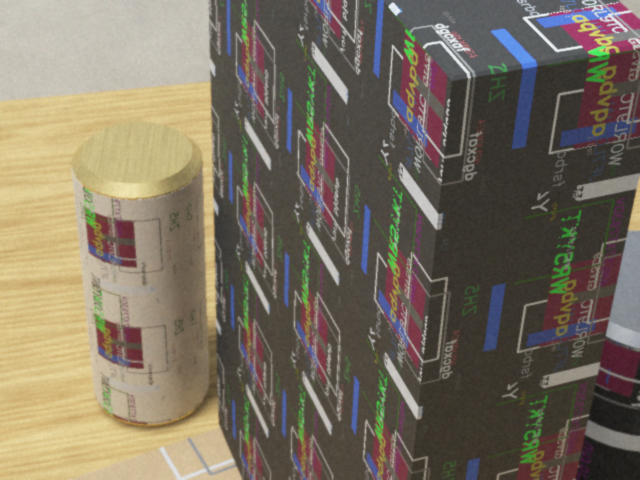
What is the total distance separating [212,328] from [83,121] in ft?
0.672

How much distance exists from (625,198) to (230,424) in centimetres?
28.9

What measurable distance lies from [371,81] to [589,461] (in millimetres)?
258

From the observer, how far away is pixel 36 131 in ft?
2.622

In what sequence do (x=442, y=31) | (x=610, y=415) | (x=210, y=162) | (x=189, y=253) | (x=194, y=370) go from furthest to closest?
(x=210, y=162) > (x=194, y=370) > (x=189, y=253) > (x=610, y=415) > (x=442, y=31)

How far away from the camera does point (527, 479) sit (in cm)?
38.9

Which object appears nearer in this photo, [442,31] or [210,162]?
[442,31]

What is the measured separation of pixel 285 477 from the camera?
1.665ft

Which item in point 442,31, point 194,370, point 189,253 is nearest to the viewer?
point 442,31

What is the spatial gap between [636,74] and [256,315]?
0.734ft

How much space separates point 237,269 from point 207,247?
0.202 m

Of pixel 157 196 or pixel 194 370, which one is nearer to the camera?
pixel 157 196

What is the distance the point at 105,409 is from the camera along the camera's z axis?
2.002 ft

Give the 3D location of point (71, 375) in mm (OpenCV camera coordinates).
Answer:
(-117, 64, 635)

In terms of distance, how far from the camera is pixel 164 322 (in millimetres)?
571

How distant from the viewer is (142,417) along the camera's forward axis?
0.602 metres

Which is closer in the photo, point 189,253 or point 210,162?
point 189,253

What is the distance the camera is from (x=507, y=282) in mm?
337

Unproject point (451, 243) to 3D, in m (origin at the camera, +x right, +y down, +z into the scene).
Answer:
(0.031, 0.001, 0.322)

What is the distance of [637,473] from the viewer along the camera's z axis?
538 mm

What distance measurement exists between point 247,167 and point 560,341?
0.506 feet

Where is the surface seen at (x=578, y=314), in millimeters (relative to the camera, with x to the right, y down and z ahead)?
(68, 20, 354)

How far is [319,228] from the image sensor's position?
1.332 ft
